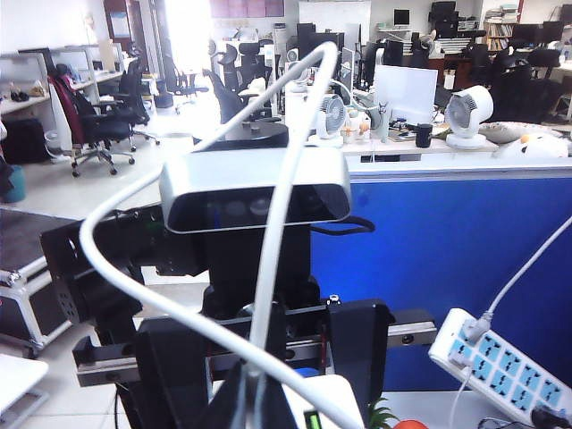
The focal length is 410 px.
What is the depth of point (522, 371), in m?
0.685
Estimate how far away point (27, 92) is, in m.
3.675
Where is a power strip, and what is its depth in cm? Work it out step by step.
Position in the image: (513, 382)
Edges: (440, 329), (542, 404)
Span in pixels = sqrt((542 - 440)^2 + (404 - 329)^2) = 127 px
Actual span: about 21.4 cm
Distance from the camera = focal length * actual span / span in pixels = 410 * 21.4 / 127 = 69.1 cm
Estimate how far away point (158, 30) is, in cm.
490.1
